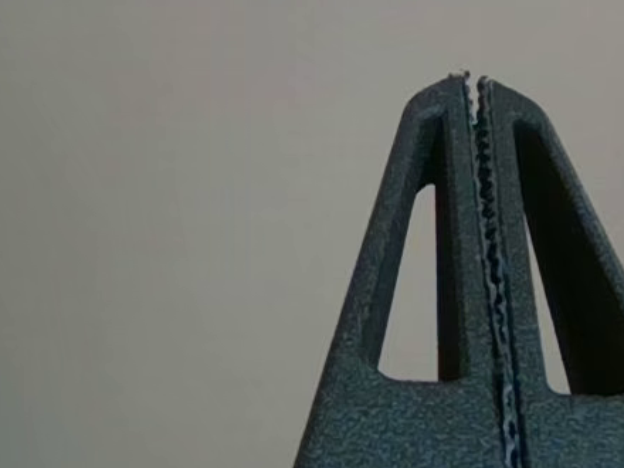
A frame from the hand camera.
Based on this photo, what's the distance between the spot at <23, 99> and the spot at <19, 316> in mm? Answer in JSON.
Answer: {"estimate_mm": 212}
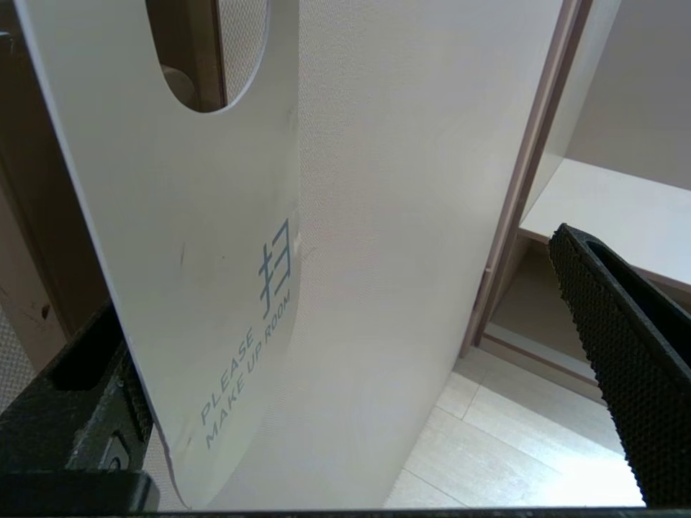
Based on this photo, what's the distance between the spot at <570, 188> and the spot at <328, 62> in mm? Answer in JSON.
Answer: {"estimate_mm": 1160}
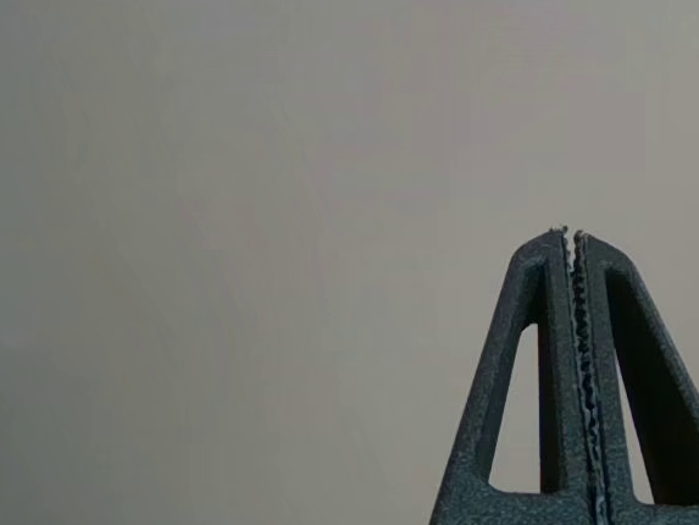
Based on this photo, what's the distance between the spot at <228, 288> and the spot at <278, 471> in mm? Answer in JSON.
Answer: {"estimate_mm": 224}
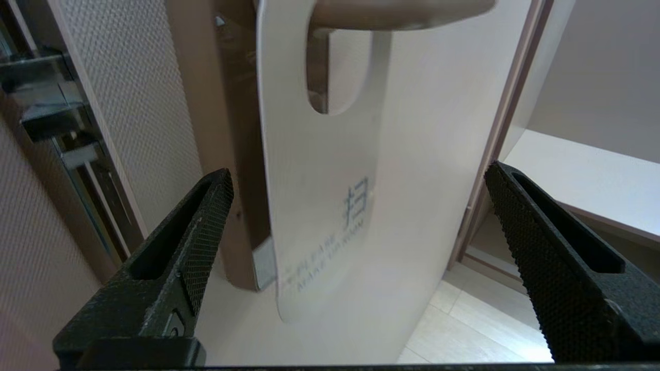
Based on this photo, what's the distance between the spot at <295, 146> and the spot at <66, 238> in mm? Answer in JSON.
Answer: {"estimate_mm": 99}
